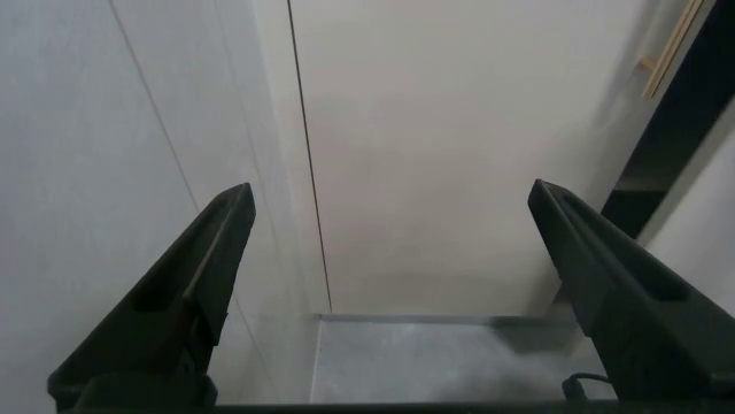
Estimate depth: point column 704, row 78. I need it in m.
about 0.38m
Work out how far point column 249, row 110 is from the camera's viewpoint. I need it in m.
about 0.32m
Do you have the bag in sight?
no
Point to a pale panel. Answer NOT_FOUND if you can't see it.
column 459, row 150
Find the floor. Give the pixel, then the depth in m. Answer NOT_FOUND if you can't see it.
column 436, row 357, 0.72m
